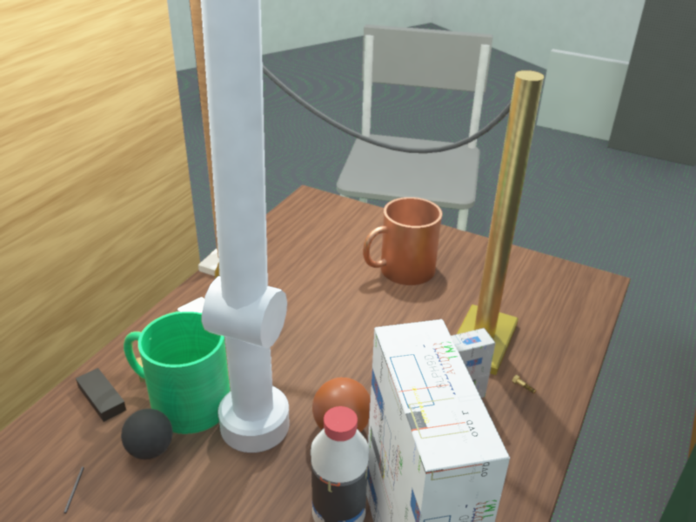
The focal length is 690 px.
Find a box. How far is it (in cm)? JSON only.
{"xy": [429, 432], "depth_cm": 49.8}
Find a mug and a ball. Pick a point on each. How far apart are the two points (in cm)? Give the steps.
Mug: pixel (185, 384), depth ~ 73.5 cm
Ball: pixel (146, 433), depth ~ 71.9 cm
Offset across the image ~ 6.1 cm
Depth offset = 73.5 - 71.9 = 1.6 cm
Distance = sqrt(offset across the image**2 + depth offset**2) = sqrt(6.1**2 + 1.6**2) = 6.3 cm
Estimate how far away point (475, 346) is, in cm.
77.7
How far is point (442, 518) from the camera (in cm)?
50.8
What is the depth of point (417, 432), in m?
0.498
